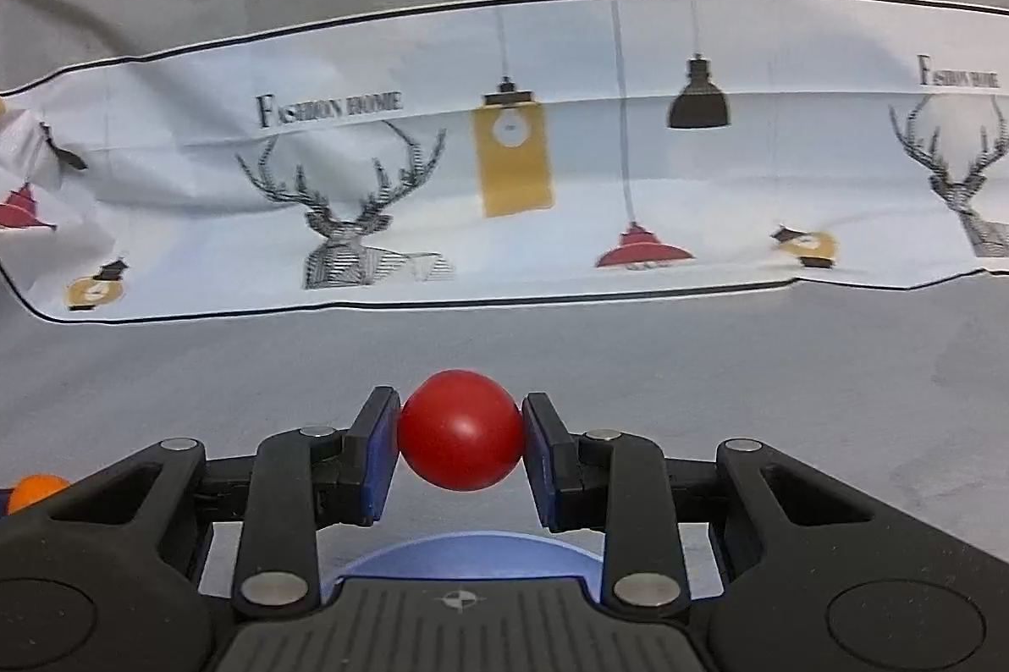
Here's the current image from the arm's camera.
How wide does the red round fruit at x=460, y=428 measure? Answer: 3 centimetres
